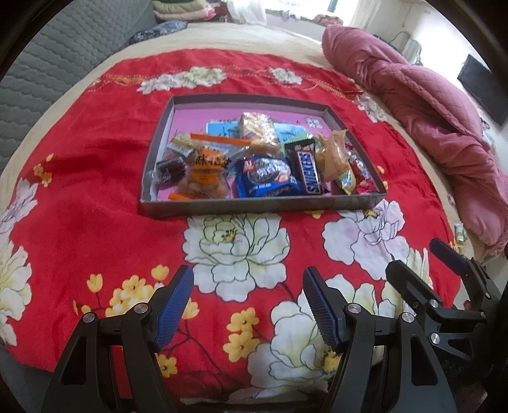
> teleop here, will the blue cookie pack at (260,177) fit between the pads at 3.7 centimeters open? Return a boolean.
False
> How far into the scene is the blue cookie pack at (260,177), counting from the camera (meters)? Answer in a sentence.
Relative to the camera, the blue cookie pack at (260,177) sits at a depth of 0.204 meters.
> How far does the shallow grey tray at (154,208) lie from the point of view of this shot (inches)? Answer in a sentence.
The z-distance from the camera to the shallow grey tray at (154,208) is 6.8 inches.
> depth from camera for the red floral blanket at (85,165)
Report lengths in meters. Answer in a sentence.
The red floral blanket at (85,165) has a depth from the camera of 0.202 meters.
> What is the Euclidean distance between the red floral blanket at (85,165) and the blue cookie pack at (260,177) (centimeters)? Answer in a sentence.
Measured in 3D, the distance from the red floral blanket at (85,165) to the blue cookie pack at (260,177) is 25.1 centimeters.
